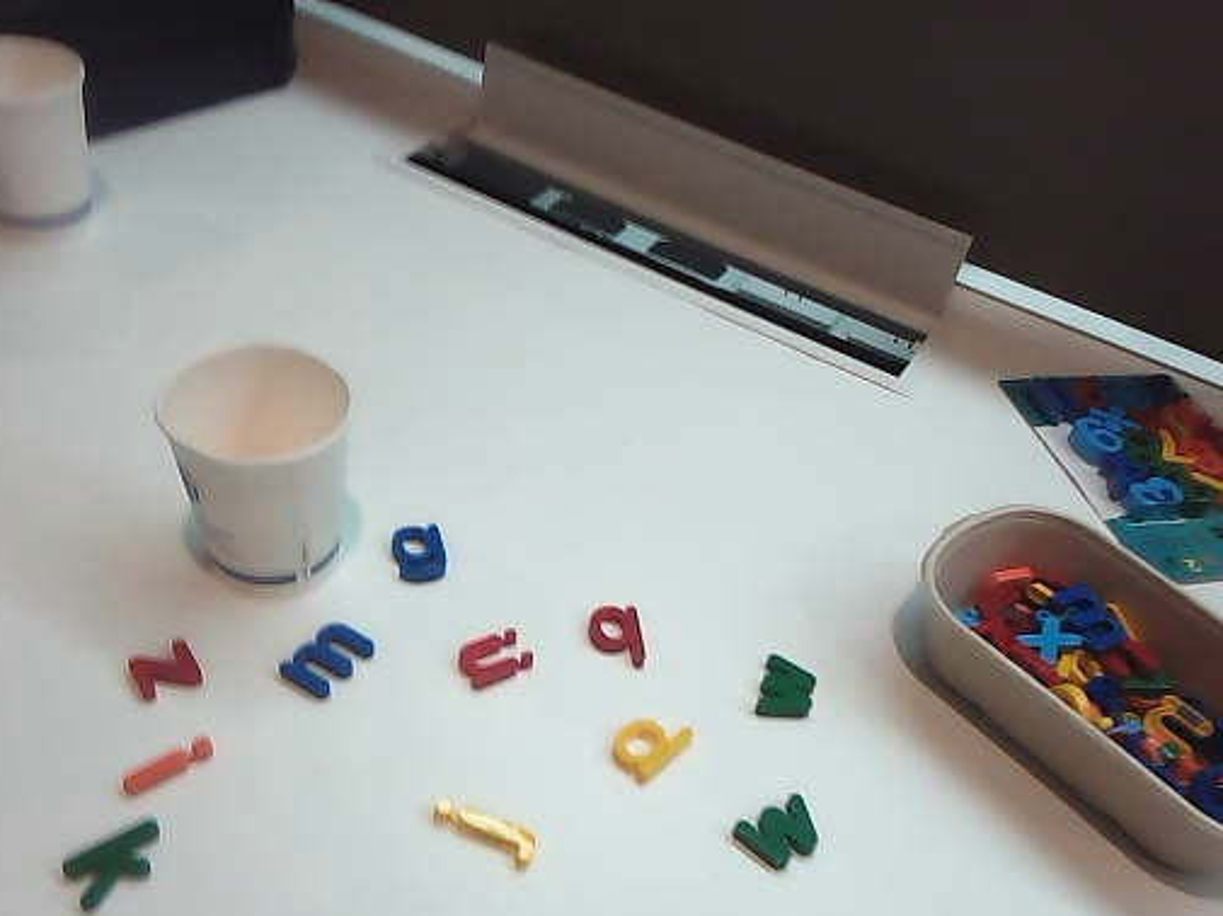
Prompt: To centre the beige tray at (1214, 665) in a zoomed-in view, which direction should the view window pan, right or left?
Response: right

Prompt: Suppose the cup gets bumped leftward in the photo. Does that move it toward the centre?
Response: no

